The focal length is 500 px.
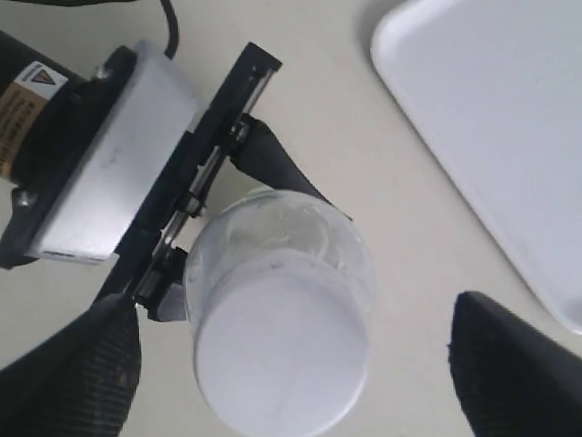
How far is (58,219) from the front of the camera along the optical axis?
15.3 centimetres

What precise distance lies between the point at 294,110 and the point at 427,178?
0.103 m

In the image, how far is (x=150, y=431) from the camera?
1.127 ft

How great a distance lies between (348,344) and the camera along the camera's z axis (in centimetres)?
11.5

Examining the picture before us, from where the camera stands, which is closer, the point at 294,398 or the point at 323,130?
the point at 294,398

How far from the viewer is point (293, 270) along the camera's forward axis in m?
0.121

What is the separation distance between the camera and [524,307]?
34.7 cm

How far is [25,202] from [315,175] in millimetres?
212

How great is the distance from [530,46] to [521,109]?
4.6cm

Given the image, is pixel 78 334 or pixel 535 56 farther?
pixel 535 56

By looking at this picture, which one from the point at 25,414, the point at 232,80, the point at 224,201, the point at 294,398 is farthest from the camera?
the point at 224,201

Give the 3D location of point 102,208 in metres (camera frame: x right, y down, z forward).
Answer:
(-0.059, -0.003, 0.158)

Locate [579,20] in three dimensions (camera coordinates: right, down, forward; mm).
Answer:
(205, -141, 351)

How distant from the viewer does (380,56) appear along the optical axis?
1.109 ft

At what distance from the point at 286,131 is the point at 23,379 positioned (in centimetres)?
27.7

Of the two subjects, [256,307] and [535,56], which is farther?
[535,56]

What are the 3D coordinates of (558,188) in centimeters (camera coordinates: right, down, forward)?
(18.5, -2.1, 34.8)

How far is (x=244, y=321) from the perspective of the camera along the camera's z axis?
0.381 ft

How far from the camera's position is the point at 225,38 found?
0.341 meters

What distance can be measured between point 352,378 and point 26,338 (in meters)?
0.300

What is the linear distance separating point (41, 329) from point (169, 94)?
25.3 cm

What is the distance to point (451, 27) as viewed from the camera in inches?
13.62

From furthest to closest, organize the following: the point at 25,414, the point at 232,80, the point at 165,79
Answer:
the point at 232,80 > the point at 165,79 > the point at 25,414
